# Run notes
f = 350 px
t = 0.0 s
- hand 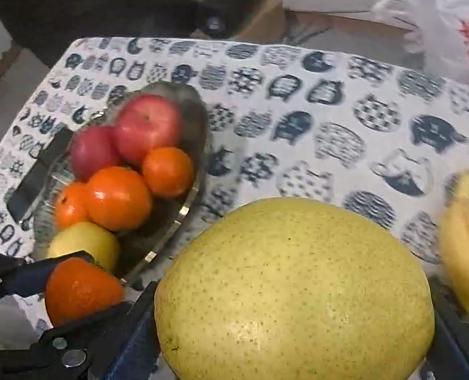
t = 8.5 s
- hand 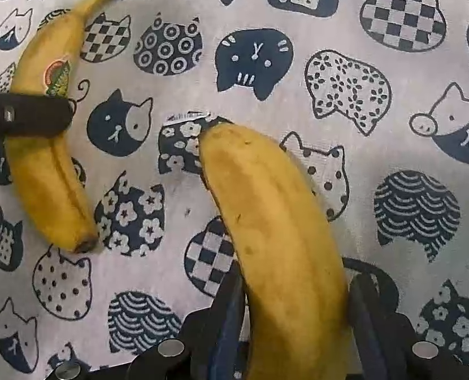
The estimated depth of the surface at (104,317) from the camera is 15.0cm.
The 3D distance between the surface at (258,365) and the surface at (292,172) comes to 6.9cm.
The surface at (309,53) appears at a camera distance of 14.8cm.
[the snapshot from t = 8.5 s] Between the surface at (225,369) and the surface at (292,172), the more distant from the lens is the surface at (292,172).
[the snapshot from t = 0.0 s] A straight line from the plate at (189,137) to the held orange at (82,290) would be 23.9cm long.
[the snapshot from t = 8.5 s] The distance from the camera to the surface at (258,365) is 10.5cm.
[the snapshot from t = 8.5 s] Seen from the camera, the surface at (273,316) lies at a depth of 10.6cm.
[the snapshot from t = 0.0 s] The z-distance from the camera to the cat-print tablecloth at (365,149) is 26.8cm.
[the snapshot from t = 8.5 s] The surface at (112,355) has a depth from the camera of 14.3cm.
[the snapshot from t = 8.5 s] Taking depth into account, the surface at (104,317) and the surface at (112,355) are 1.8cm apart.
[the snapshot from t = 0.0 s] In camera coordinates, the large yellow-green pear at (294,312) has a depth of 7.4cm.
